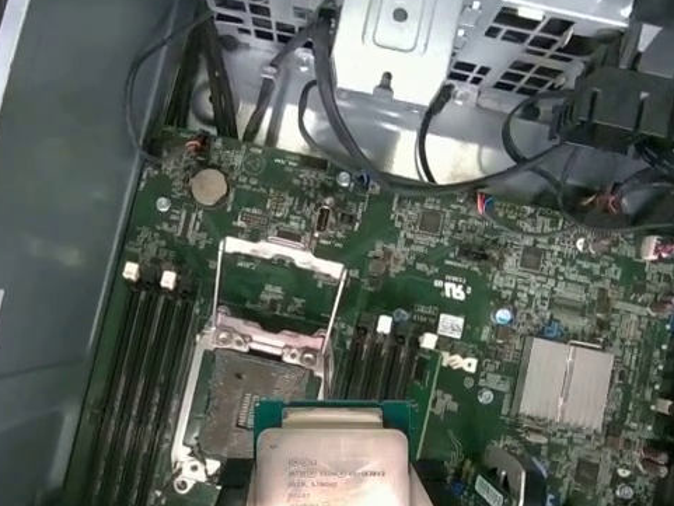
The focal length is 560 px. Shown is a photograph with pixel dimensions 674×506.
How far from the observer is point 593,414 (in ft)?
0.96

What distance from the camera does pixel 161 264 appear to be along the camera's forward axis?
0.30m

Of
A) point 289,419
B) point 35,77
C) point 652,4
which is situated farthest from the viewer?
point 652,4

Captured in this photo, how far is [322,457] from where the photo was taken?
0.15m

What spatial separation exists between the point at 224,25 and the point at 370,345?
0.20 meters

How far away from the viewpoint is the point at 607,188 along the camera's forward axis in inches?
11.94

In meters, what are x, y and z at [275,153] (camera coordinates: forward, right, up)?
(0.310, -0.035, 0.055)

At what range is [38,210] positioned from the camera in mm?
209

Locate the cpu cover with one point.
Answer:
(283, 255)

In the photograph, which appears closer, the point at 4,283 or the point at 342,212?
the point at 4,283

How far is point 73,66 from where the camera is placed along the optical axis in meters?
0.21

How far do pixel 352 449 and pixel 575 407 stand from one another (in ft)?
0.60

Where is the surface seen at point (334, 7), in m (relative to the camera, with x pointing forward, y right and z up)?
(0.255, -0.002, 0.111)

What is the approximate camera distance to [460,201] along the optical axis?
1.021ft

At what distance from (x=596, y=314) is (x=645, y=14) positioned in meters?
0.15

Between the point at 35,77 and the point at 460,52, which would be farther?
the point at 460,52

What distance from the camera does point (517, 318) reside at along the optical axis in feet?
1.01

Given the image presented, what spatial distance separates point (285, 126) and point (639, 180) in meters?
0.19
